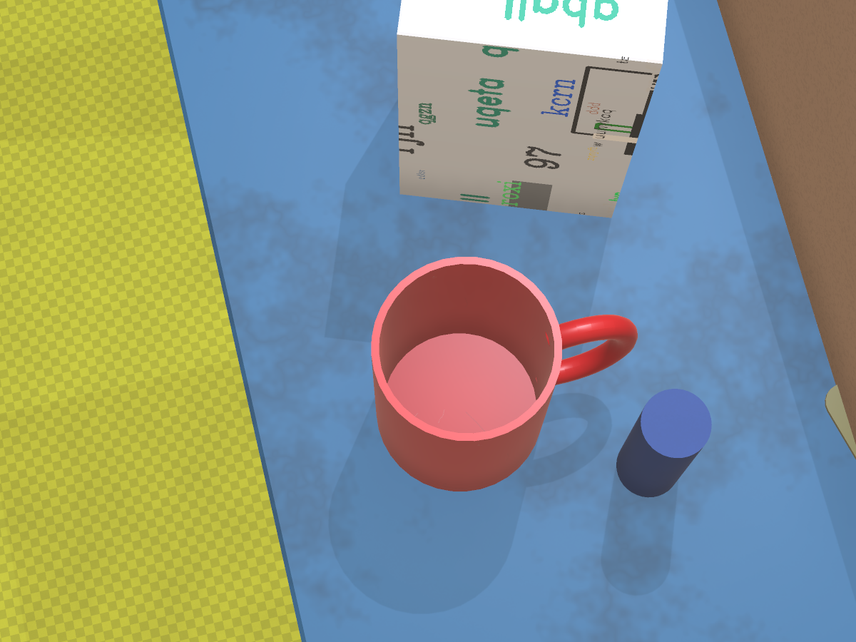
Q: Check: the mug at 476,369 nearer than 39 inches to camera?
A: yes
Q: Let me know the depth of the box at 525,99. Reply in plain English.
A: The distance between the lens and the box at 525,99 is 26.1 inches.
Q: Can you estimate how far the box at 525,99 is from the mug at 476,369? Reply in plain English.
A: Straight-line distance, the mug at 476,369 to the box at 525,99: 5.5 inches.
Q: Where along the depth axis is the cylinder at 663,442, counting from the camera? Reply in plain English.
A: Judging by eye, the cylinder at 663,442 is 26.2 inches from the camera.
